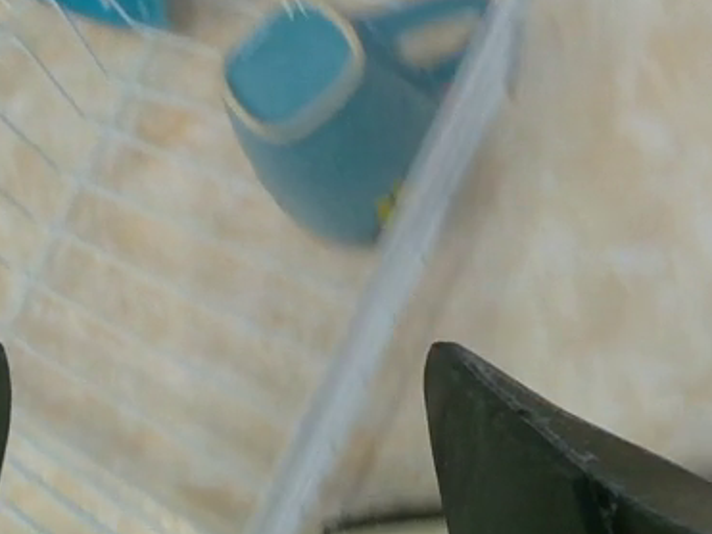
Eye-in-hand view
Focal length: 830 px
Point [471, 427] or point [12, 517]: which one is farther away from the camera?
Answer:
Point [12, 517].
the depth at point [106, 425]? I need it in inches.
Answer:
16.5 inches.
Depth to point [315, 509], please. I need it in inches.
Answer:
14.8 inches.
What's nearer the camera in this picture, point [653, 50] or point [27, 187]?
Answer:
Point [653, 50].
Say the depth of point [664, 169]. I need it in inches.
Answer:
14.6 inches.
